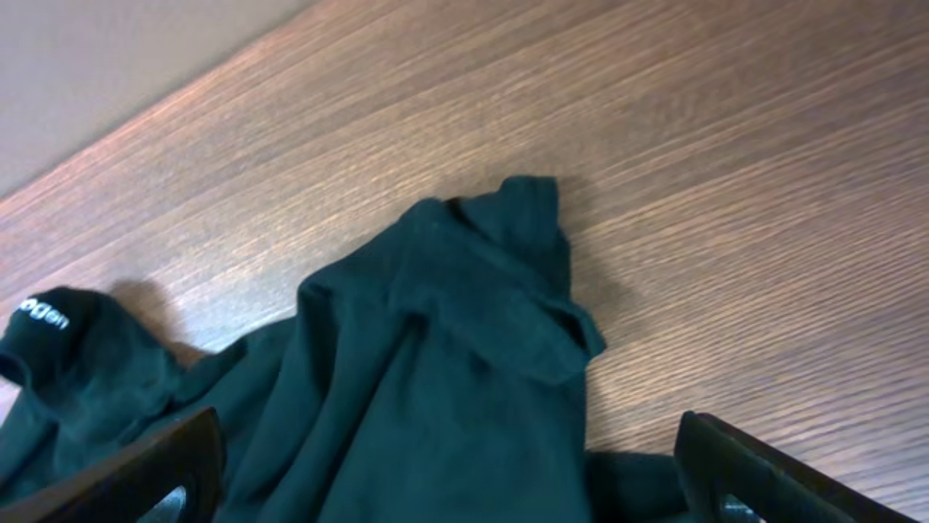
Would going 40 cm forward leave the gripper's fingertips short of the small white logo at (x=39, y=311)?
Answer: nope
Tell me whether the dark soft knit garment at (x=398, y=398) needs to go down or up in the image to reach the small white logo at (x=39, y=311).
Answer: up
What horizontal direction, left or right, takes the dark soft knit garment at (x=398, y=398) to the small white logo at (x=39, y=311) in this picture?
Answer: left
